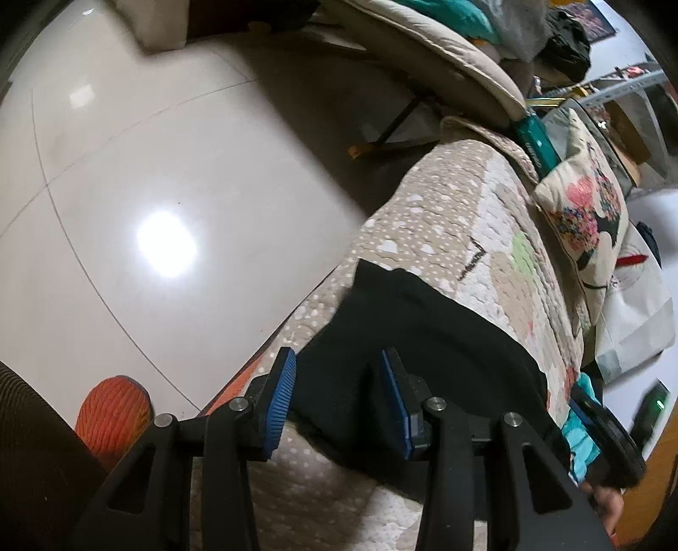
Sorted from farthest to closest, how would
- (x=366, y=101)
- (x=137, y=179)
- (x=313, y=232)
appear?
(x=366, y=101), (x=313, y=232), (x=137, y=179)

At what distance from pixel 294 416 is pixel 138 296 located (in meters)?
0.376

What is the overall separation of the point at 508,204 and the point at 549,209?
0.126 m

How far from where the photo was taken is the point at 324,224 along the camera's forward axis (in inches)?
22.64

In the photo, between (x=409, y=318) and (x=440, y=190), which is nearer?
(x=409, y=318)

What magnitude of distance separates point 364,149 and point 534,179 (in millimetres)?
411

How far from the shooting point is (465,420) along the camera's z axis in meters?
0.063

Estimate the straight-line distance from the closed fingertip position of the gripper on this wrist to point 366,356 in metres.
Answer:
0.030

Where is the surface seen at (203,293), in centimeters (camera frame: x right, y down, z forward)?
(-23.3, 1.5, 40.8)

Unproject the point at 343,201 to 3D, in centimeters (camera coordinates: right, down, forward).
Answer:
(1.1, -20.4, 61.9)

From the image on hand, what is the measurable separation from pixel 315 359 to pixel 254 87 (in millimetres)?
744

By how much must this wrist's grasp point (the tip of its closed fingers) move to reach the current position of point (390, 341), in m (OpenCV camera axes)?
(0.033, 0.001, 0.032)

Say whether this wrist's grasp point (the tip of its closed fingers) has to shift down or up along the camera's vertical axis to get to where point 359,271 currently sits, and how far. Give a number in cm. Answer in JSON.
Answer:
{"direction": "up", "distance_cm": 4.5}

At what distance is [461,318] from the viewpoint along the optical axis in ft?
0.597

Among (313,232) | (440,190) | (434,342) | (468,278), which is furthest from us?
(313,232)

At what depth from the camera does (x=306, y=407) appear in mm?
130

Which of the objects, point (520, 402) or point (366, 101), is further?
point (366, 101)

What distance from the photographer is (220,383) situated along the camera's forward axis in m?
0.393

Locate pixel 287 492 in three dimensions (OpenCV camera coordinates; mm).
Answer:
(-29, 120, 113)

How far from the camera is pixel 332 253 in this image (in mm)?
571

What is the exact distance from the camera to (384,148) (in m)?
0.634

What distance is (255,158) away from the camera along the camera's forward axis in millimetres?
509

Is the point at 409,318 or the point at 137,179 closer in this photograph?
the point at 409,318

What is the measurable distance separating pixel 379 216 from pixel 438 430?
0.724 ft

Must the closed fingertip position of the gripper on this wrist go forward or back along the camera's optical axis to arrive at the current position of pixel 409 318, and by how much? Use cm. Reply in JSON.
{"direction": "forward", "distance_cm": 4.2}

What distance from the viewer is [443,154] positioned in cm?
34.6

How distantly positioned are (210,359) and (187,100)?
595 mm
